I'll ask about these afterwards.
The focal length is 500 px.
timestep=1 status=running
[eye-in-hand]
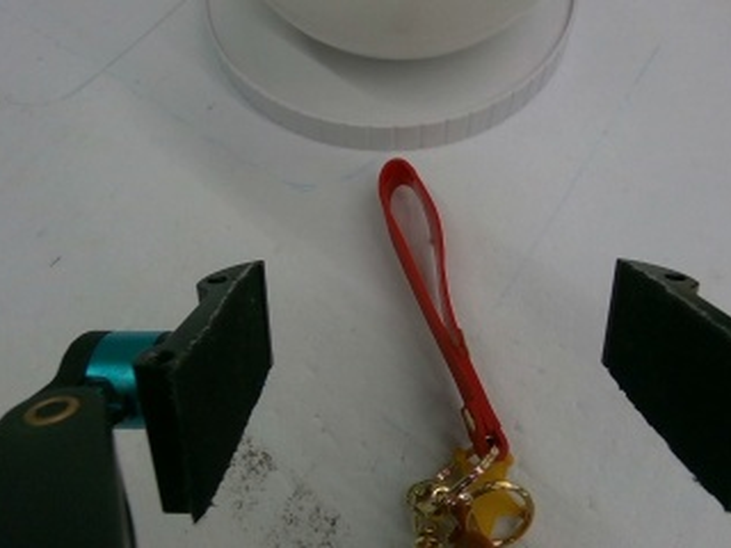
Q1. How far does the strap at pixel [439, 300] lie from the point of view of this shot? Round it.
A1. 18 cm

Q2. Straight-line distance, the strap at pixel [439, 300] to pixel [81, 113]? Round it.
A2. 17 cm

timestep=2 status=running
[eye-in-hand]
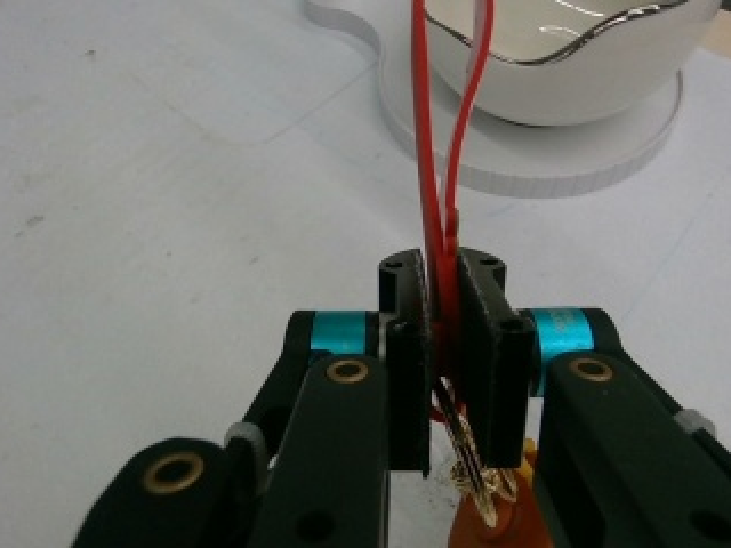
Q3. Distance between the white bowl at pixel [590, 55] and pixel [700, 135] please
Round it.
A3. 12 cm

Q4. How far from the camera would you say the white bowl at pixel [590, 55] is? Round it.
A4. 18 cm

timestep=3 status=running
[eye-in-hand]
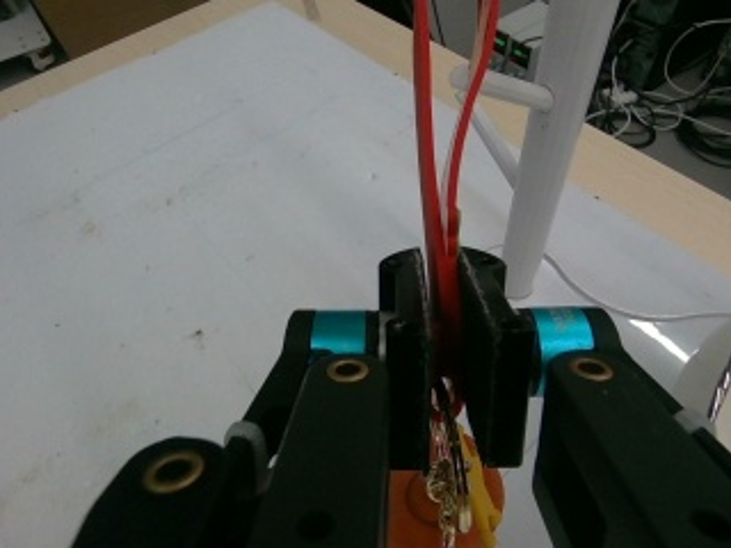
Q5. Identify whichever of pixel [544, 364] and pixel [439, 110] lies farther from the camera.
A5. pixel [439, 110]

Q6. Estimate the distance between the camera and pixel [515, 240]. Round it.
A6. 23 cm

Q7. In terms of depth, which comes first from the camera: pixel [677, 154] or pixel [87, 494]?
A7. pixel [87, 494]

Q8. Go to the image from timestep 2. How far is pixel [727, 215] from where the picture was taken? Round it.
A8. 23 cm

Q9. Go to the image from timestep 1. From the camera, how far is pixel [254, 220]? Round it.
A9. 19 cm

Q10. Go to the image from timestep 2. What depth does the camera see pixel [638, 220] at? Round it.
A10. 23 cm

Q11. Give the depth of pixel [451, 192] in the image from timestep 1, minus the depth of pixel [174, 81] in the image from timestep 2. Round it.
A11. -12 cm

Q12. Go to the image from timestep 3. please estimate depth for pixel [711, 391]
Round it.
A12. 15 cm

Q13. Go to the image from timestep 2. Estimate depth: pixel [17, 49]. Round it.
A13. 36 cm

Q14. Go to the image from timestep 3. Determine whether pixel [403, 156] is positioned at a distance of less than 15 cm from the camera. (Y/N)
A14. N

